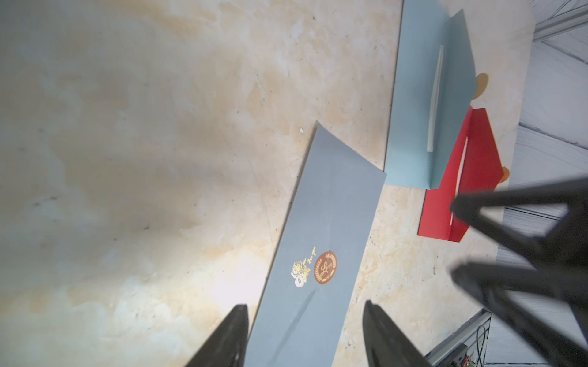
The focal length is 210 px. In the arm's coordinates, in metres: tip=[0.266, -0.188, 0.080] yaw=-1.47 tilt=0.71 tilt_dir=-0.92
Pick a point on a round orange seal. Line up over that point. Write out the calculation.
Round orange seal: pixel (325, 265)
Spot straight below the gripper: (246, 258)
Gap right in the image ≈ 0.078 m
Gap up in the image ≈ -0.026 m
Image right, in the arm's axes = (cos(yaw), sin(yaw)) = (cos(-1.47), sin(-1.47)) = (0.101, -0.995)
Image up, in the arm's axes = (-sin(yaw), cos(yaw)) = (0.995, 0.101)
Move = gap right × image right + gap up × image up = 0.078 × (0.101, -0.995) + (-0.026) × (0.995, 0.101) = (-0.018, -0.080) m
Goal = tip + move = (0.266, -0.188) + (-0.018, -0.080) = (0.248, -0.268) m
Distance to move = √((-0.018)² + (-0.080)²) = 0.082 m
Lined up before the move (within 0.02 m)? 0.082 ≥ 0.02, so no
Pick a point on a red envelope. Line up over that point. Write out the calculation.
Red envelope: pixel (439, 226)
Spot straight below the gripper: (246, 258)
Gap right in the image ≈ 0.318 m
Gap up in the image ≈ -0.025 m, ignoring height (the point only appears above the landing spot because of the viewpoint)
Image right, in the arm's axes = (cos(yaw), sin(yaw)) = (cos(-1.47), sin(-1.47)) = (0.101, -0.995)
Image up, in the arm's axes = (-sin(yaw), cos(yaw)) = (0.995, 0.101)
Move = gap right × image right + gap up × image up = 0.318 × (0.101, -0.995) + (-0.025) × (0.995, 0.101) = (0.007, -0.319) m
Goal = tip + move = (0.266, -0.188) + (0.007, -0.319) = (0.273, -0.507) m
Distance to move = √(0.007² + (-0.319)²) = 0.319 m
Lined up before the move (within 0.02 m)? 0.319 ≥ 0.02, so no
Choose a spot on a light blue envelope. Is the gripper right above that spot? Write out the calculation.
Light blue envelope: pixel (435, 74)
Spot straight below the gripper: (246, 258)
Gap right in the image ≈ 0.261 m
Gap up in the image ≈ 0.177 m
Image right, in the arm's axes = (cos(yaw), sin(yaw)) = (cos(-1.47), sin(-1.47)) = (0.101, -0.995)
Image up, in the arm's axes = (-sin(yaw), cos(yaw)) = (0.995, 0.101)
Move = gap right × image right + gap up × image up = 0.261 × (0.101, -0.995) + 0.177 × (0.995, 0.101) = (0.202, -0.242) m
Goal = tip + move = (0.266, -0.188) + (0.202, -0.242) = (0.468, -0.430) m
Distance to move = √(0.202² + (-0.242)²) = 0.315 m
Lined up (within 0.02 m)? 0.315 ≥ 0.02, so no
